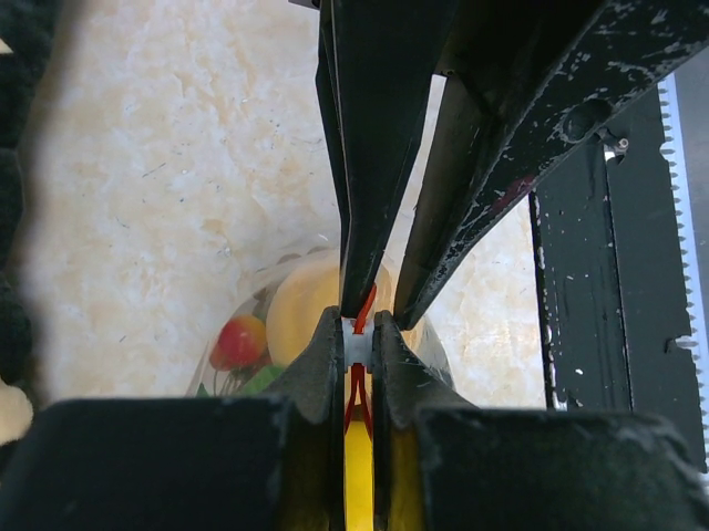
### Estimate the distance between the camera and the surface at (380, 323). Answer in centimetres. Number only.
12.7

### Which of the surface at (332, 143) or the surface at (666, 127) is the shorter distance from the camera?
surface at (332, 143)

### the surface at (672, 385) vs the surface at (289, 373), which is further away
surface at (672, 385)

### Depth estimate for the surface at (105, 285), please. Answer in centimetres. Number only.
38.1

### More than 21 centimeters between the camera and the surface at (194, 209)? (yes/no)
yes

